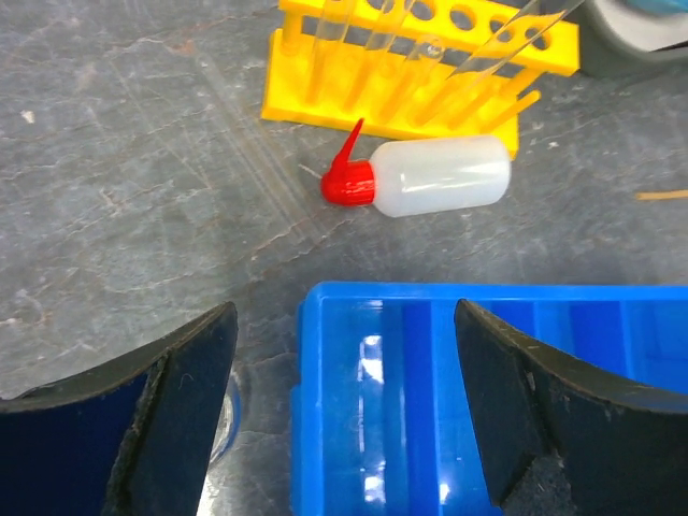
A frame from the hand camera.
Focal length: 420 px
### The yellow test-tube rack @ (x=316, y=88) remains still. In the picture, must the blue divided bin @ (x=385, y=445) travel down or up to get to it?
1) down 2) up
2

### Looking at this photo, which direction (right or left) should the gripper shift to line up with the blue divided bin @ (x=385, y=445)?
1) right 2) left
1

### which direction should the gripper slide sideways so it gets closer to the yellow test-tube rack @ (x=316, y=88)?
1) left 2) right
1

